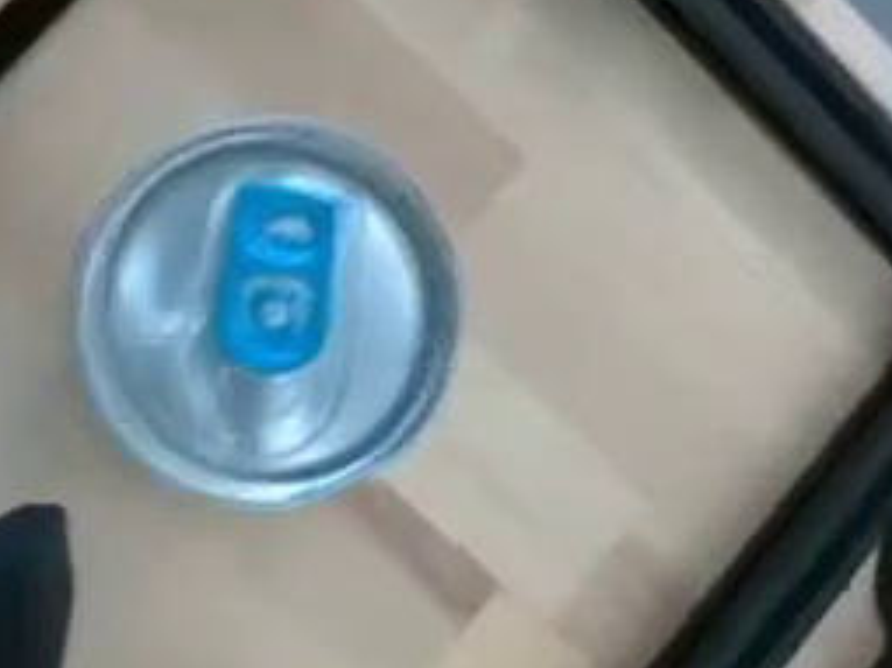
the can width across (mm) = 52
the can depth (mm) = 152
